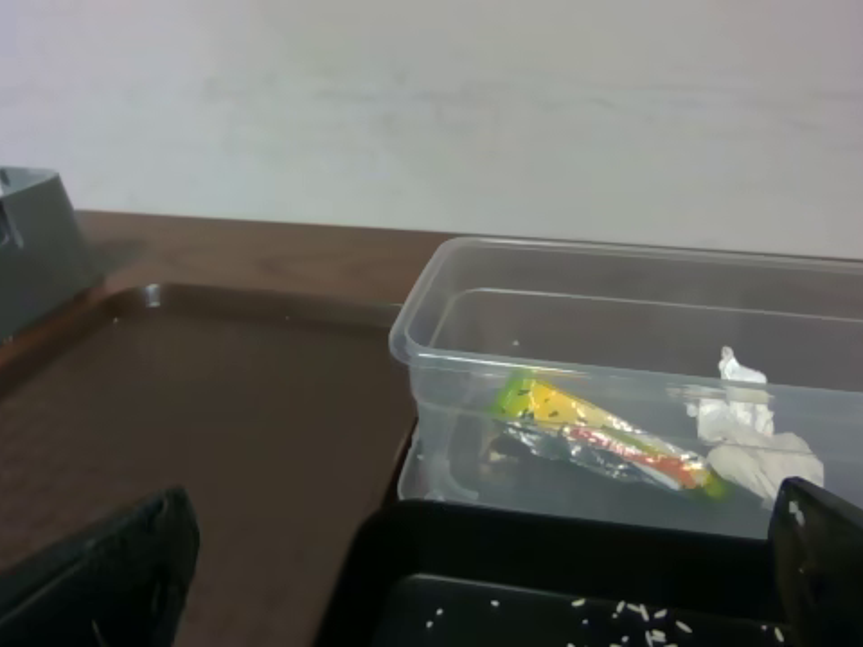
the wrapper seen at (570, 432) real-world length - 10.3 centimetres
